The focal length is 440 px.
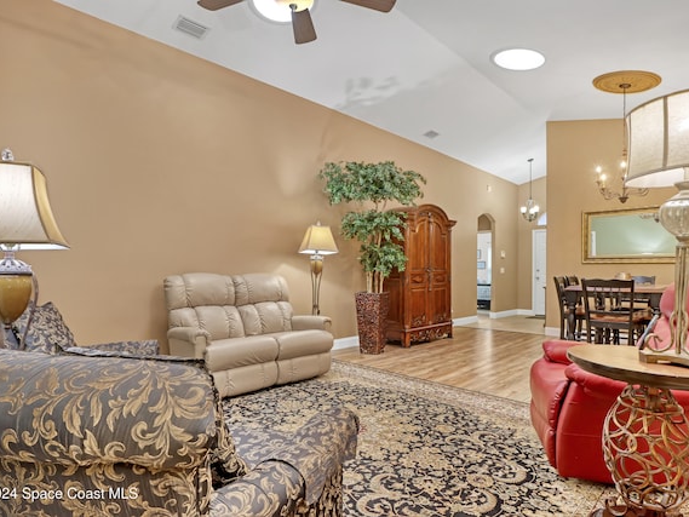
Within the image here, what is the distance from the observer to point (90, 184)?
12.4ft

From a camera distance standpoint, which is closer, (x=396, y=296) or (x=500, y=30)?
(x=500, y=30)

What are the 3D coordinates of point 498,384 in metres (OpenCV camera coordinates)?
(1.43, 1.17, 4.02)

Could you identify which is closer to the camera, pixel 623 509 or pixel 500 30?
pixel 623 509

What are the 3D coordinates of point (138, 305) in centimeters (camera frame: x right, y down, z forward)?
(-187, 43, 406)

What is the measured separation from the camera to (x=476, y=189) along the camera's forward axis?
8.64 meters

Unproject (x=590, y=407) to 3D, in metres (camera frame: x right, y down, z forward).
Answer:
(1.14, 0.69, 1.99)

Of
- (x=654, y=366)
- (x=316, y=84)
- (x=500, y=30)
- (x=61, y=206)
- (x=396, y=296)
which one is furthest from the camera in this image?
(x=396, y=296)

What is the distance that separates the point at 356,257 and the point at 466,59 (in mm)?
2839

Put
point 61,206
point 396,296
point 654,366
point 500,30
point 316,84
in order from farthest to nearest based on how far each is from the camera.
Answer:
1. point 396,296
2. point 316,84
3. point 500,30
4. point 61,206
5. point 654,366

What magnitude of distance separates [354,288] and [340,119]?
7.58 ft

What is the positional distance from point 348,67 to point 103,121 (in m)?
2.56

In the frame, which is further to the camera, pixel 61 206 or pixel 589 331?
pixel 589 331

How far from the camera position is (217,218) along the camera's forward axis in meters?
4.64

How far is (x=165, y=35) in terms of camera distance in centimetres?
411

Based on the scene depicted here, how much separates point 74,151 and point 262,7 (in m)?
2.00

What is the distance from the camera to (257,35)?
4.23m

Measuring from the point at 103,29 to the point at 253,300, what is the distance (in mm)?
2744

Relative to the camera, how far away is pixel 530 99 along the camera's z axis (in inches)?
237

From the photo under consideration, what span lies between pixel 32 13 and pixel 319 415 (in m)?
3.95

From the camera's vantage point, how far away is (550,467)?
2.32 metres

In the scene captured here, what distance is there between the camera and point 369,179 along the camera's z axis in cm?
536

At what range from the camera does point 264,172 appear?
507cm
